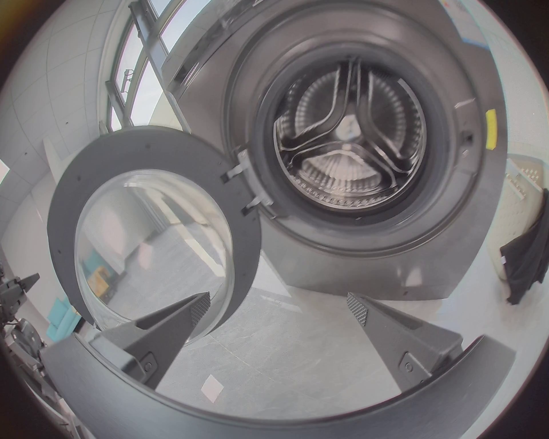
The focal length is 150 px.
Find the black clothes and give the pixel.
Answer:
(529, 251)

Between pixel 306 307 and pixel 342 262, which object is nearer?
pixel 342 262

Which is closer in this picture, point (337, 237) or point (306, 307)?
point (337, 237)

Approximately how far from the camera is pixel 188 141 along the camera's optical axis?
0.672 feet

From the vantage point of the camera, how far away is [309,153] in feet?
1.641

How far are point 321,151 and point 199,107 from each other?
39.6 cm

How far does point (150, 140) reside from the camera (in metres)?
0.170

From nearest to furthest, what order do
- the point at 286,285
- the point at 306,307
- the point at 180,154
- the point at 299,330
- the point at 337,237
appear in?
the point at 180,154
the point at 337,237
the point at 299,330
the point at 306,307
the point at 286,285

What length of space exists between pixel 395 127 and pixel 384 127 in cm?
3.5

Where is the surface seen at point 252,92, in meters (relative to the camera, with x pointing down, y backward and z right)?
(-0.200, -0.186, -0.036)

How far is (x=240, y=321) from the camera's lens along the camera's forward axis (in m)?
0.530

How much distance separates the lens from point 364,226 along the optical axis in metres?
0.258

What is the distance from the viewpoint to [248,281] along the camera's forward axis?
31.5 cm

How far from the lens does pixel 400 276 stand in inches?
10.87

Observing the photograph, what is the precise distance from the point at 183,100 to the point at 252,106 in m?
0.178

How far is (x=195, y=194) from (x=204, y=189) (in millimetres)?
18

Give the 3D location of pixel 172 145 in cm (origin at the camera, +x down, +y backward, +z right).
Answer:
(-11.7, -19.1, -16.2)

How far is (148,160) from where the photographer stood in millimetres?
175
